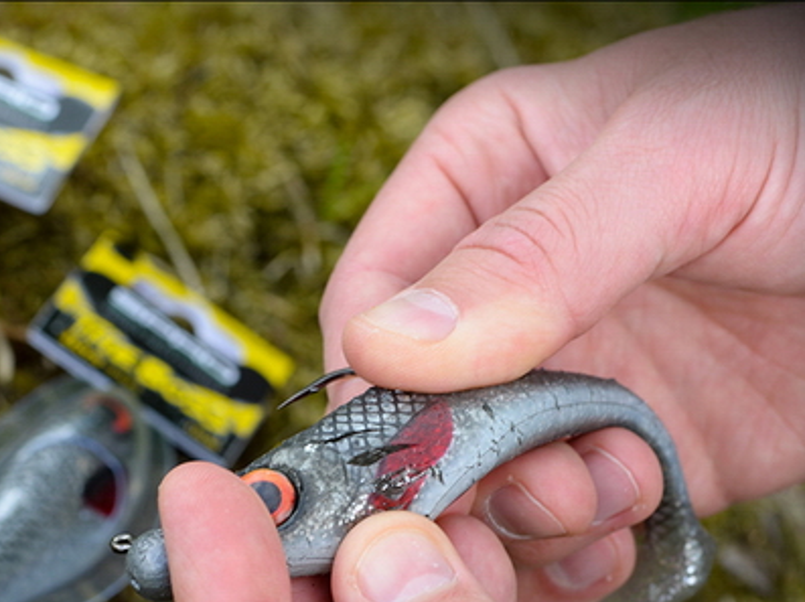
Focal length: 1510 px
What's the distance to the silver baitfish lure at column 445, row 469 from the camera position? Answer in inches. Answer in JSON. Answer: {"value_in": 9.0}
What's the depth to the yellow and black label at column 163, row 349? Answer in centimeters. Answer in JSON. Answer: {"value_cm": 32.2}
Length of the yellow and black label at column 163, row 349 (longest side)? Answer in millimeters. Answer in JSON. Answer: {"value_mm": 51}
